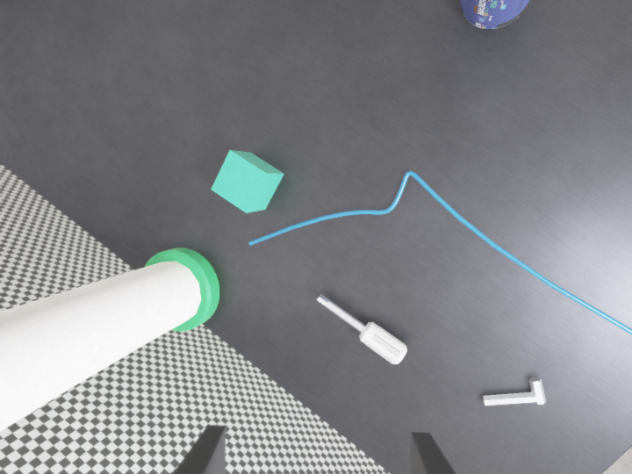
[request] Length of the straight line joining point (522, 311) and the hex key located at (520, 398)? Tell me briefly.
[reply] Taking depth into account, point (522, 311) and the hex key located at (520, 398) are 0.076 metres apart.
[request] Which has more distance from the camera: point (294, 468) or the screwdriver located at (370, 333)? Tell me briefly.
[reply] As for the screwdriver located at (370, 333) and point (294, 468), the farther away is point (294, 468).
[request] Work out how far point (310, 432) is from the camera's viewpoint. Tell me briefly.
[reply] The camera is separated from point (310, 432) by 0.889 metres.
